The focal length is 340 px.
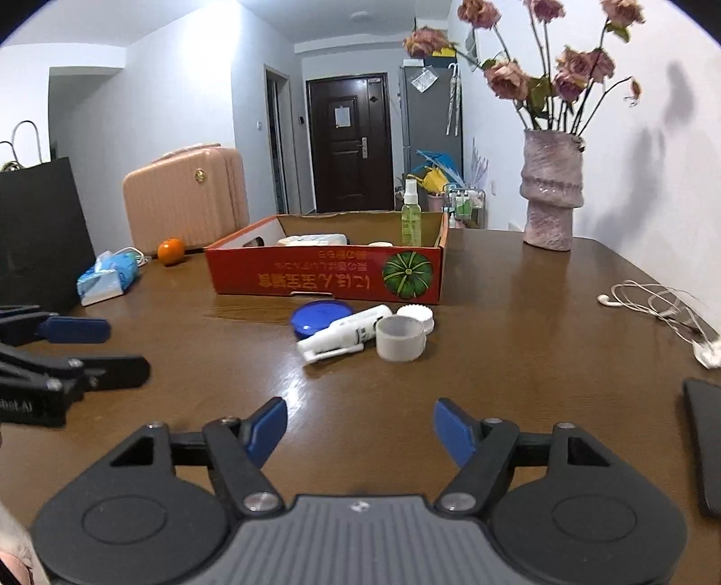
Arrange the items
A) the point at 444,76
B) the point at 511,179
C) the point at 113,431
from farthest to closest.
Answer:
1. the point at 444,76
2. the point at 511,179
3. the point at 113,431

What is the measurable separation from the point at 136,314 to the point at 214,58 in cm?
303.8

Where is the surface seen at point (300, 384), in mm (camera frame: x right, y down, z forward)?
(-52, 54, 283)

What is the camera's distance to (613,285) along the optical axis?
0.43 meters

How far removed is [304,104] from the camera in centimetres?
411.2

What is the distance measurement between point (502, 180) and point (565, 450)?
1.86m

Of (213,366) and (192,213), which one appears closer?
(213,366)

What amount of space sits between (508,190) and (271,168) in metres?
2.74

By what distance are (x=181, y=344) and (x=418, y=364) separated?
0.876ft

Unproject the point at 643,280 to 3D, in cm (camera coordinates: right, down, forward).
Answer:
(51.5, -7.7, 44.9)

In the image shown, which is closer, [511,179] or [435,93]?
[511,179]

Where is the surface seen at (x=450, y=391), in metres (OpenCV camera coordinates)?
(0.072, 0.056, 0.263)

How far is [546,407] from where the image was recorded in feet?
0.77

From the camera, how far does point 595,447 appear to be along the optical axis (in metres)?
0.07

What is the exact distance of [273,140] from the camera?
340.0cm

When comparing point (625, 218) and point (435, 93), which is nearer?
point (625, 218)

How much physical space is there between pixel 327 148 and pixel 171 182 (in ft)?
14.45

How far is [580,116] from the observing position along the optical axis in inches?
17.14

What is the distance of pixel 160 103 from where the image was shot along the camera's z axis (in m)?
2.29

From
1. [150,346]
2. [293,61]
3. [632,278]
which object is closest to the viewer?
[150,346]

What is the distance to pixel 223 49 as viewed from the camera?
6.714 ft

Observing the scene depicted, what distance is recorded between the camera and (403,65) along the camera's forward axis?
2.42 m

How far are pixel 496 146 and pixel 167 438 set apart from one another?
6.752ft
